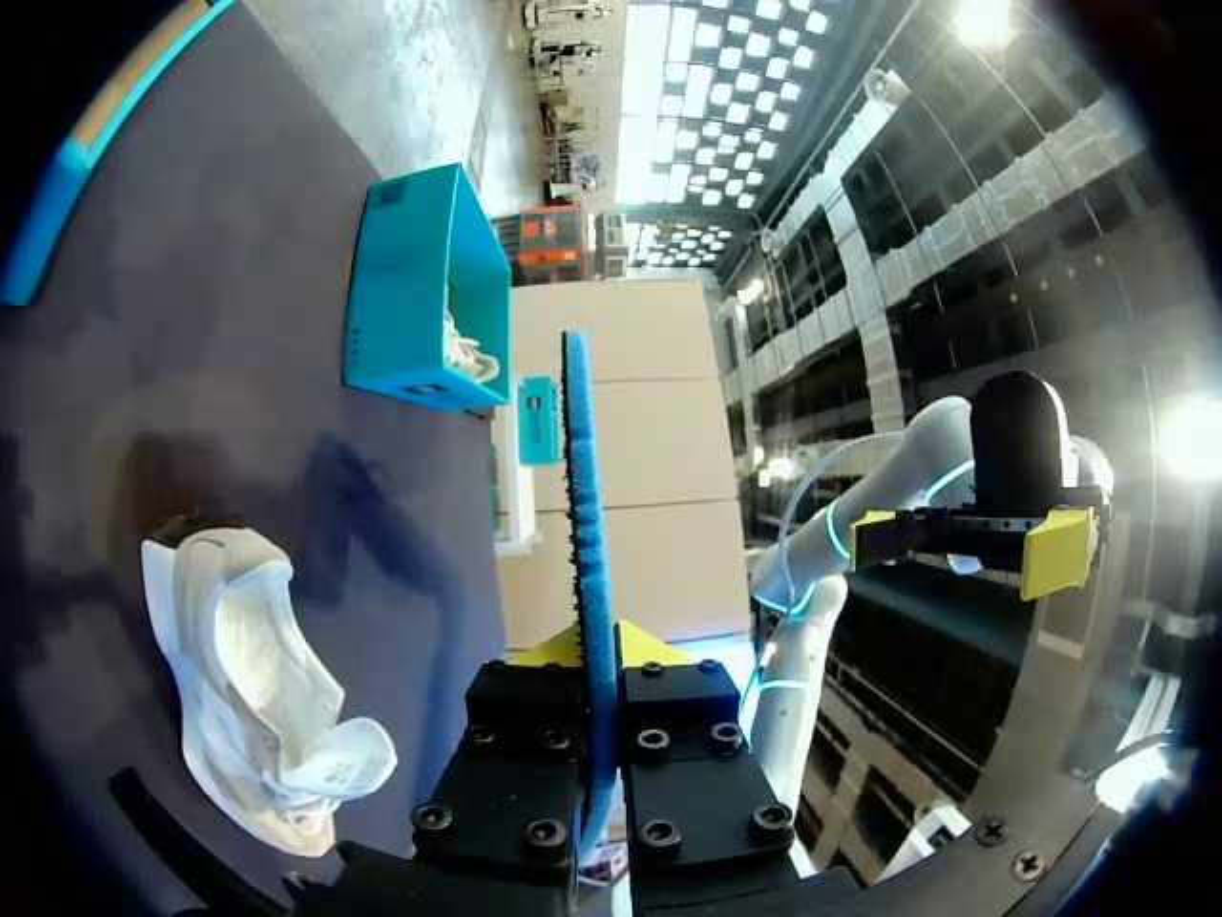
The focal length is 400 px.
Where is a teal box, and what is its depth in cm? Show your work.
Pixel: (537, 392)
Edges: (537, 377), (540, 464)
Span in the image = √((540 − 537)² + (464 − 377)²) = 87 px
True span ≈ 40.6 cm
Distance from the camera = focal length × true span / span in the image = 400 × 40.6 / 87 = 186.7 cm
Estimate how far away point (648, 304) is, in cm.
263.7
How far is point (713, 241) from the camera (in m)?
7.186
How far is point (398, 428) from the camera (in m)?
0.557
